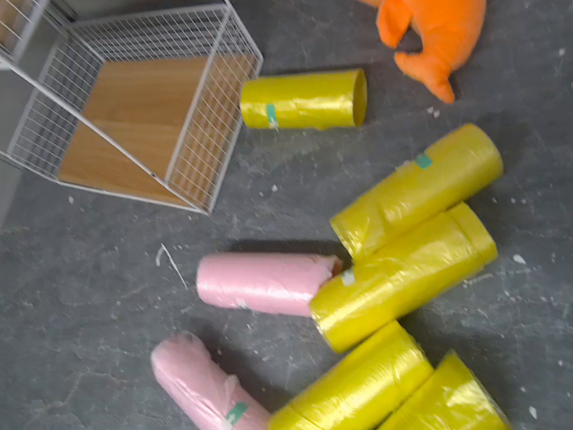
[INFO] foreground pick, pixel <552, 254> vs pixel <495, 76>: pixel <552, 254>
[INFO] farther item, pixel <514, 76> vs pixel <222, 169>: pixel <222, 169>
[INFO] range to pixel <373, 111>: 42.5cm
